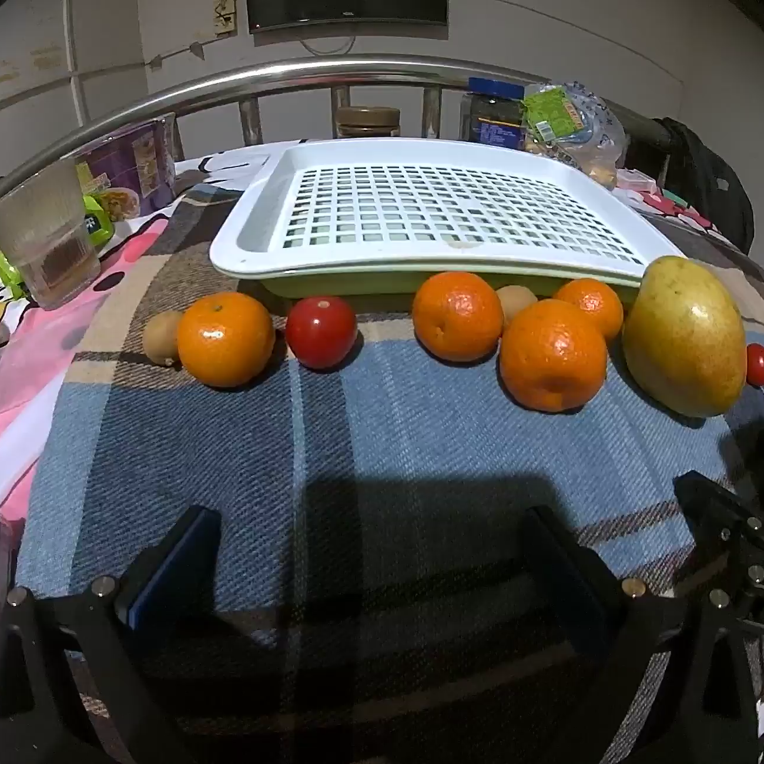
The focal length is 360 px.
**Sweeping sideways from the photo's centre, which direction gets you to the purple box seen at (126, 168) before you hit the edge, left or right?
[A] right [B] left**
[B] left

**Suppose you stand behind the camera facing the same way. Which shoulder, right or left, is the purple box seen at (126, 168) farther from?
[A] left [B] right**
[B] right

